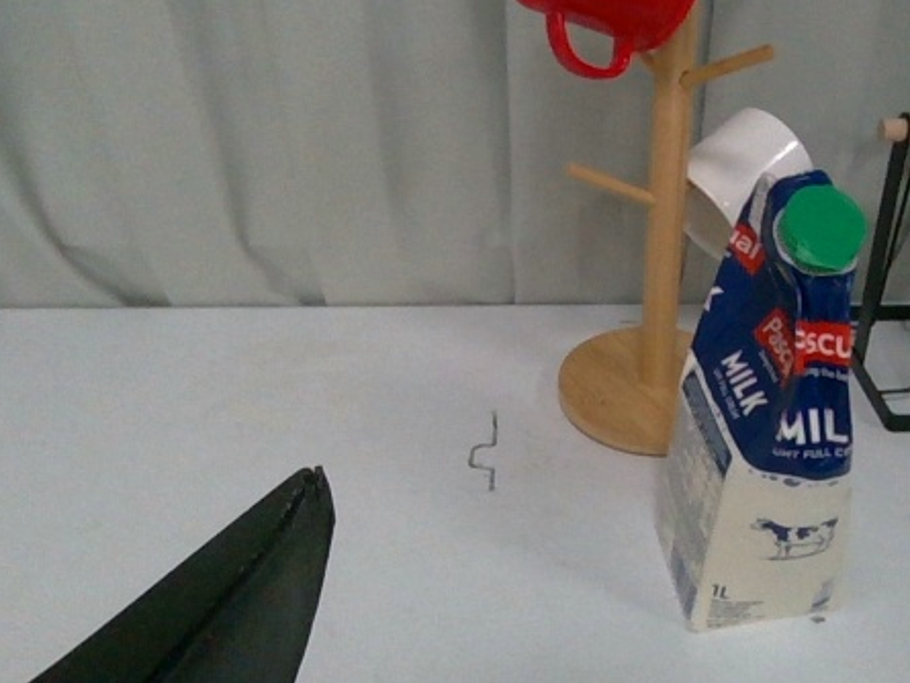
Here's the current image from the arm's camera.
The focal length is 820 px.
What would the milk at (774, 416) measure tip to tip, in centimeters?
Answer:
23.7 cm.
